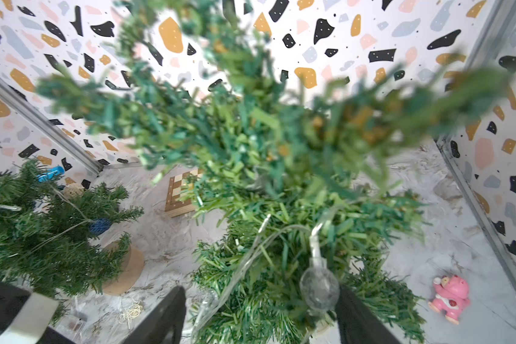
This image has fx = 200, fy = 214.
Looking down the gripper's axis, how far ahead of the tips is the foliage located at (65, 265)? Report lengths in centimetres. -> Around 18.4 centimetres.
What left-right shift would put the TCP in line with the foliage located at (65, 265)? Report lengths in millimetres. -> Left 333 millimetres.
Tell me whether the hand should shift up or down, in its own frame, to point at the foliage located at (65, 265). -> Down.
